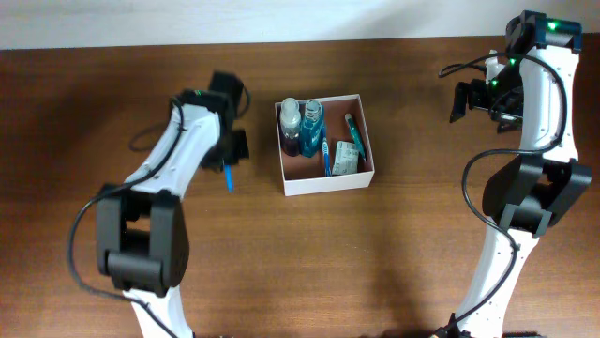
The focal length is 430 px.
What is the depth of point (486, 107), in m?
0.780
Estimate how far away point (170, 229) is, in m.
0.485
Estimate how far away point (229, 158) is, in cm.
80.9
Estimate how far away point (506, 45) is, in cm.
74.6
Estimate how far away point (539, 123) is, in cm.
58.0
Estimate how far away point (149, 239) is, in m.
0.517
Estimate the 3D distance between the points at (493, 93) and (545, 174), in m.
0.215
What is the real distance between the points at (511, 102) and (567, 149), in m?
0.217
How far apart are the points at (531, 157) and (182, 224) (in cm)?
45.1
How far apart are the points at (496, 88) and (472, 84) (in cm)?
5.7
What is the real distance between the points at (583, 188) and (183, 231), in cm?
51.2
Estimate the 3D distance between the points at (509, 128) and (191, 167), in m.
0.612
